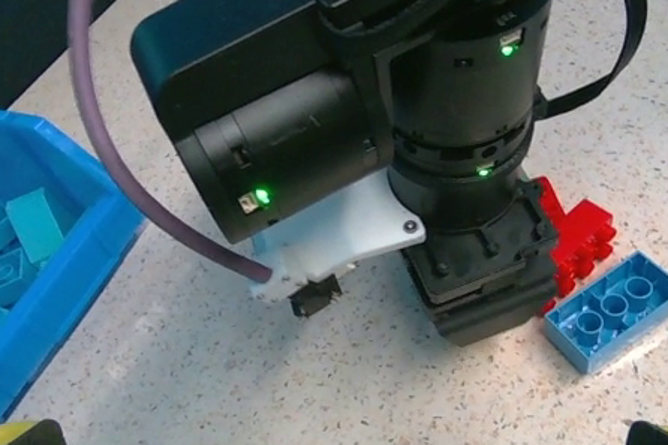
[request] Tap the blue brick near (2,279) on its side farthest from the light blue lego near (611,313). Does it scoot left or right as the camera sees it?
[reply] right
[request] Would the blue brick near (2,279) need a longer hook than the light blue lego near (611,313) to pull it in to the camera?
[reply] yes
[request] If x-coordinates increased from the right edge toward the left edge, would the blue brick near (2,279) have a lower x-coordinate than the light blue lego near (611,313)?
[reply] no
